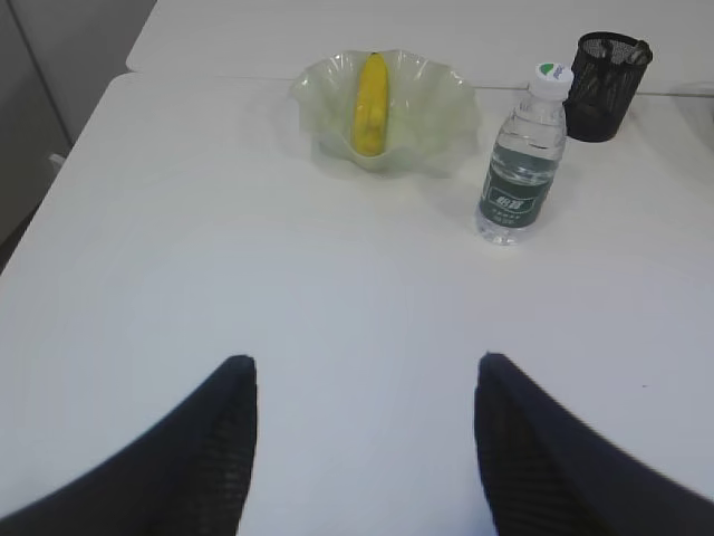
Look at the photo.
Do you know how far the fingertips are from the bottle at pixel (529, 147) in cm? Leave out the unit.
39.6

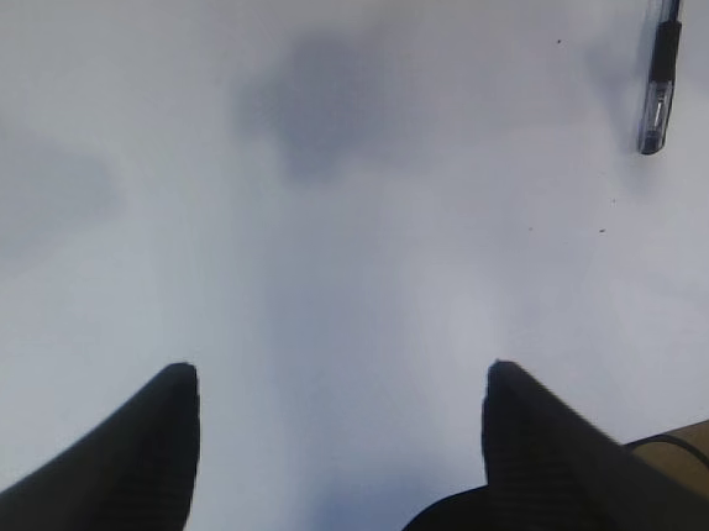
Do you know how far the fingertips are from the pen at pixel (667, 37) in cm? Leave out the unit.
29.0

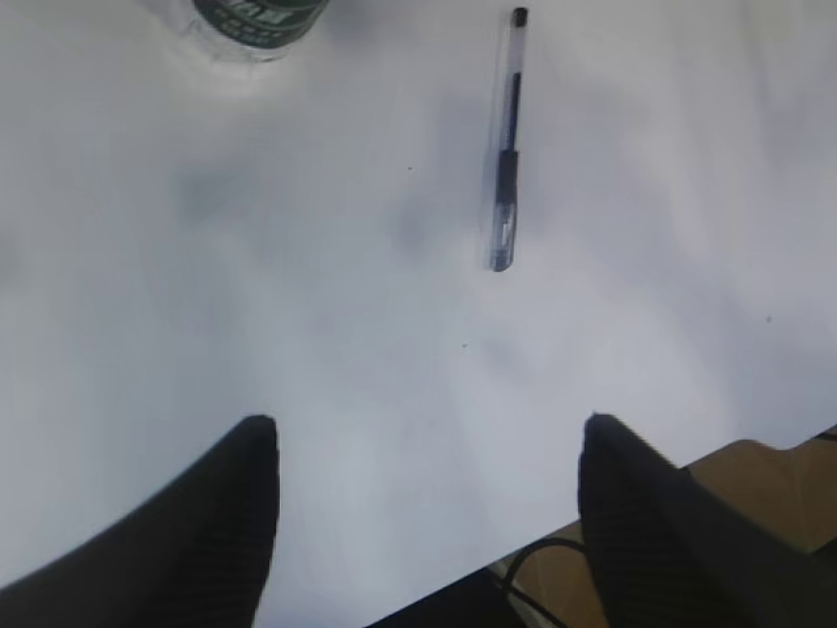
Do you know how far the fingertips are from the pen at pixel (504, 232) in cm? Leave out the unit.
25.4

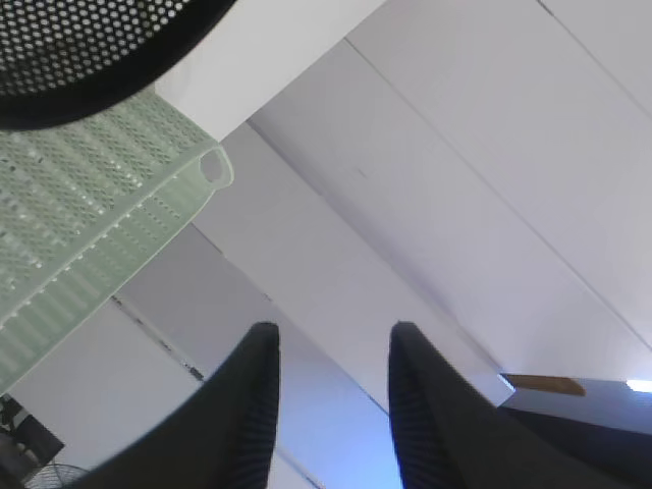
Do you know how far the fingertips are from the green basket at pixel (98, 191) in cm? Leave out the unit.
16.2

